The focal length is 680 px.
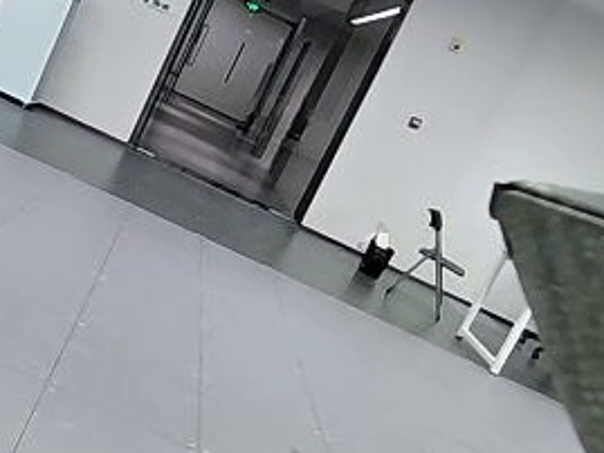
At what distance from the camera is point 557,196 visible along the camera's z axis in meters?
0.08

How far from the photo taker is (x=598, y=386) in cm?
7.9

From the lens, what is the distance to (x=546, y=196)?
0.284 ft

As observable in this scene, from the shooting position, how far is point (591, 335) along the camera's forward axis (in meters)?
0.08
